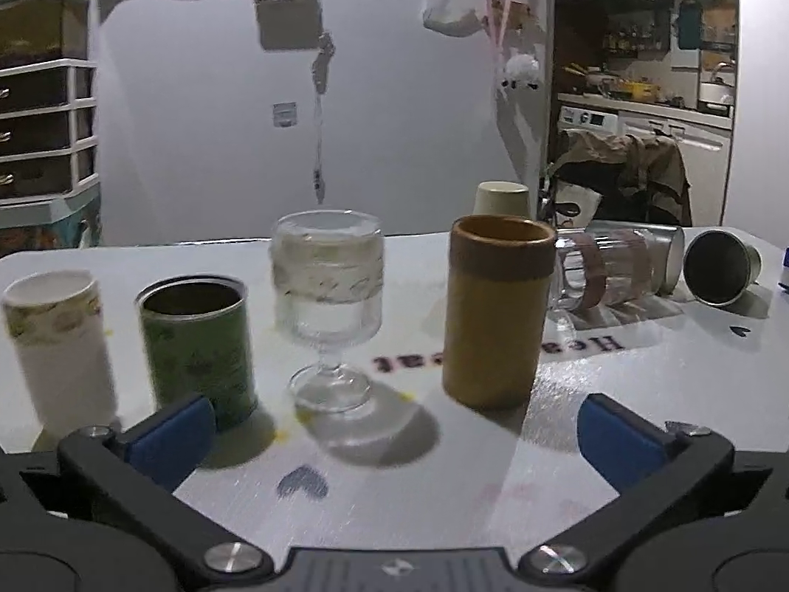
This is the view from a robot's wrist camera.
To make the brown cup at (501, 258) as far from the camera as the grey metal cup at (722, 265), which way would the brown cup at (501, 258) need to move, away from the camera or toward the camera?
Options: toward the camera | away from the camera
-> away from the camera
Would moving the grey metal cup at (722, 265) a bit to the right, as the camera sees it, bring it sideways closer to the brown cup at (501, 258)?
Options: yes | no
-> no
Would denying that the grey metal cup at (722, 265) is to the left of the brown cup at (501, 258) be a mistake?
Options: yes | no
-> no
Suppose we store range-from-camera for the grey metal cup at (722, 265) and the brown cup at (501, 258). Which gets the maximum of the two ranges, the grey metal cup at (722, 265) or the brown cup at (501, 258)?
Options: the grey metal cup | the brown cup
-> the grey metal cup
